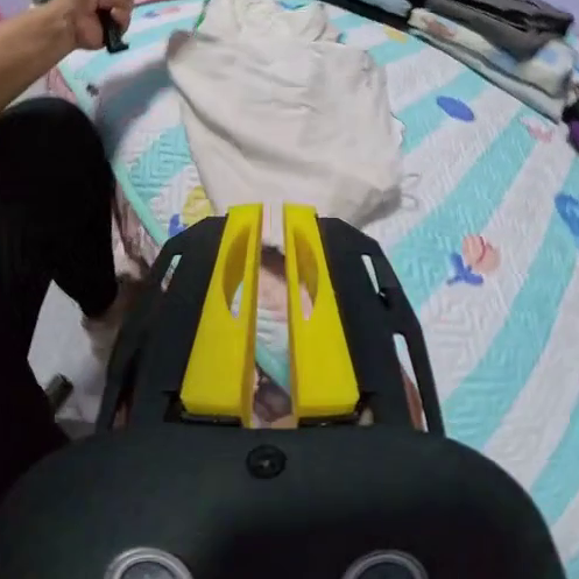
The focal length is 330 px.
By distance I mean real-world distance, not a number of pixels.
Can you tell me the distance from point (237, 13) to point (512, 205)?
1.968ft

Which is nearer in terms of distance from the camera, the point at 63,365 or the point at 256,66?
the point at 256,66

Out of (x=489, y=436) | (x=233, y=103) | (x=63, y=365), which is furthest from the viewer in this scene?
(x=63, y=365)

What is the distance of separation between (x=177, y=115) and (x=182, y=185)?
10.7cm

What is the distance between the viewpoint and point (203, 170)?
1.091 ft

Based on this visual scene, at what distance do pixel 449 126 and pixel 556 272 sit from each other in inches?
10.31

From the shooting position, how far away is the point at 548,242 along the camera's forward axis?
0.36 meters

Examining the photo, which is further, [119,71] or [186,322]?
[119,71]

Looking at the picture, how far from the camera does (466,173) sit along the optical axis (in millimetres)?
391

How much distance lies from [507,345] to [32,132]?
0.56 m

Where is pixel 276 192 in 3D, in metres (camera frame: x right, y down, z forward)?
(-0.013, -0.097, 0.323)

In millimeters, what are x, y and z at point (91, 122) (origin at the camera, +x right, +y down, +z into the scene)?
(-263, -207, 344)

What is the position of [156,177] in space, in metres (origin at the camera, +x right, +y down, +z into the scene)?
(-0.156, -0.125, 0.347)

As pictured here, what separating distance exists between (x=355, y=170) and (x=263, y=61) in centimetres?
24.8

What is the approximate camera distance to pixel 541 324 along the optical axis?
31.2 cm

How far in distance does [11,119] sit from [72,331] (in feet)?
2.50

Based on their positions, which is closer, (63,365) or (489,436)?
(489,436)

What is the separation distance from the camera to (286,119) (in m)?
0.36

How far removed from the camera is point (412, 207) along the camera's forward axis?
1.162ft

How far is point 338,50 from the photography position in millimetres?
427

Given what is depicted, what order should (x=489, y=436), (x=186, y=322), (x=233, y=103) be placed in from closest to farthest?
(x=186, y=322) → (x=489, y=436) → (x=233, y=103)

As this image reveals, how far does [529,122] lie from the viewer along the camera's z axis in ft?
1.53

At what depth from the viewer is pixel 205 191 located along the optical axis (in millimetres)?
333
